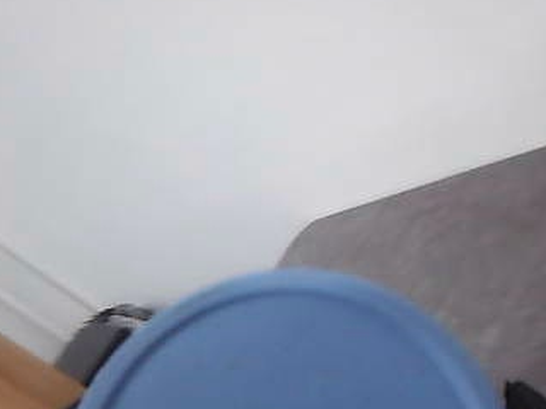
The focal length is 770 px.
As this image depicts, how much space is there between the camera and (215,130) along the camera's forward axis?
42.47 inches

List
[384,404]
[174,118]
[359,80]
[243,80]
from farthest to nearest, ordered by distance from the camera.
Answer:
[174,118], [243,80], [359,80], [384,404]

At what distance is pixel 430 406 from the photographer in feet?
0.301

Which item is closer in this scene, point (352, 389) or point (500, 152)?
point (352, 389)

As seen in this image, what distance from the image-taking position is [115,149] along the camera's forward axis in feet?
4.217

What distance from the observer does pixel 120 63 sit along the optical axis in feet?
3.527

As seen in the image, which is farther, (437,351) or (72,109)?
(72,109)

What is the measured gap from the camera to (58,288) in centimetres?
213.6

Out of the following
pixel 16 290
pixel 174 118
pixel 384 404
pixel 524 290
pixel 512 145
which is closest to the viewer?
pixel 384 404

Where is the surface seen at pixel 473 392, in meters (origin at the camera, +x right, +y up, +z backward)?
(0.025, -0.023, -0.093)

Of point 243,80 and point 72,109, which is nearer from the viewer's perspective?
point 243,80

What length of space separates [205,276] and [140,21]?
0.635 metres

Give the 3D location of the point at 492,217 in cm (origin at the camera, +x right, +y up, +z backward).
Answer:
(21.2, -1.2, -73.8)

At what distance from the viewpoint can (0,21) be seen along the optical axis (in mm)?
1152

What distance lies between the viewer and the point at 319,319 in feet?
0.319

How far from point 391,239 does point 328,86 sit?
188 mm

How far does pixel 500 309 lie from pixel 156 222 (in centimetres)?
88.7

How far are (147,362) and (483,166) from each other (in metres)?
0.762

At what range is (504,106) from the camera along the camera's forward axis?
744mm

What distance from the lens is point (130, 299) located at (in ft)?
6.096

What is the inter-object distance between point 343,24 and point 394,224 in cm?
24.5

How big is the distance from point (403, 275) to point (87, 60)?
58.0cm

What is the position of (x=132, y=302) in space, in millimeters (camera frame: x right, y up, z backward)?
(-338, -236, -1861)
